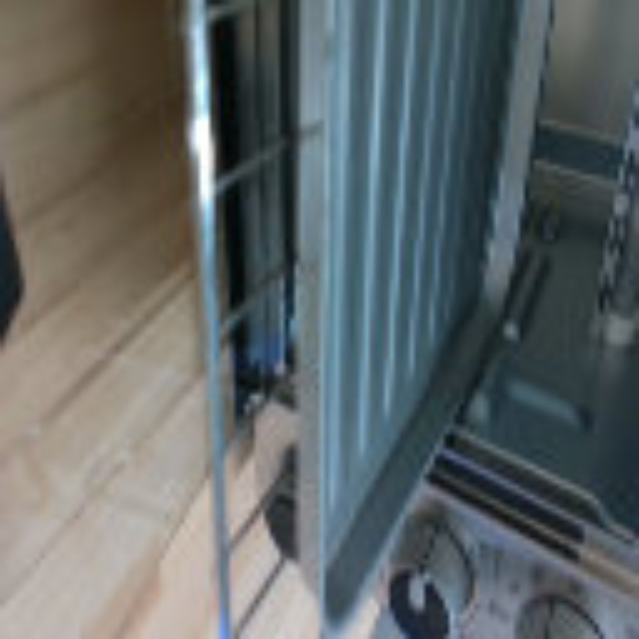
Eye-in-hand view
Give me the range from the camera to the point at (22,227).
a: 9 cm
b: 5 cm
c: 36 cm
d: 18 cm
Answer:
d: 18 cm
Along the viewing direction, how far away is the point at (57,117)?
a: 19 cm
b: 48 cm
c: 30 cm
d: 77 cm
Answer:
a: 19 cm
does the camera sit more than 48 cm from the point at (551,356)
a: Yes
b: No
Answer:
b: No
